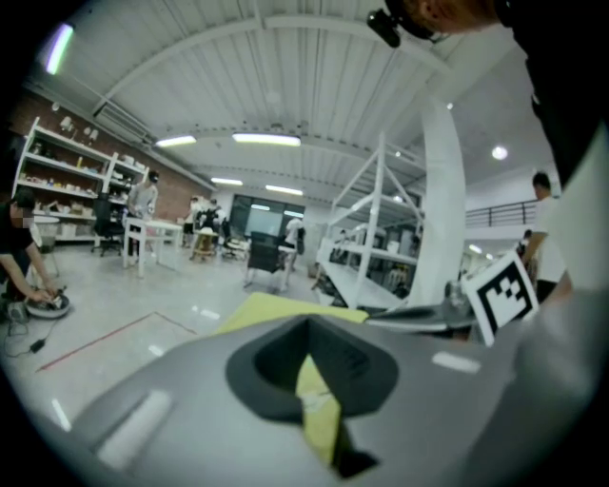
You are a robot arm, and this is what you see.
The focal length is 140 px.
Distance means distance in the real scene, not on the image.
Kindly provide the distance between pixel [318, 301] and pixel [285, 282]. Answer in a sentence. The direct distance between pixel [318, 301] and pixel [285, 282] works out to 0.66 m.
Kindly provide the distance between pixel [307, 208] and pixel [293, 160]. Answer in a sentence. The direct distance between pixel [307, 208] and pixel [293, 160] works out to 1.94 m.
Kindly provide the distance between pixel [318, 238] and pixel [208, 277]. Answer in a sentence. The direct distance between pixel [318, 238] and pixel [208, 277] works out to 3.71 m.
Can you tell me which is farther away, pixel [307, 208] or pixel [293, 160]? Answer in a sentence. Measured from the camera, the farther of pixel [307, 208] and pixel [293, 160] is pixel [307, 208].
Give the depth of pixel [208, 277] relative to the camera. Answer in a sentence. The depth at pixel [208, 277] is 2.23 m.
Need the farther of pixel [318, 238] and pixel [318, 301] from the camera. Answer in a sentence. Of the pair pixel [318, 238] and pixel [318, 301], the one farther out is pixel [318, 238].
So how far away from us is pixel [285, 282] in this picture? Answer in a sentence. Relative to the camera, pixel [285, 282] sits at a depth of 2.52 m.
distance camera pixel [242, 280]
Answer in a sentence. In this image, the depth of pixel [242, 280] is roughly 2.56 m.
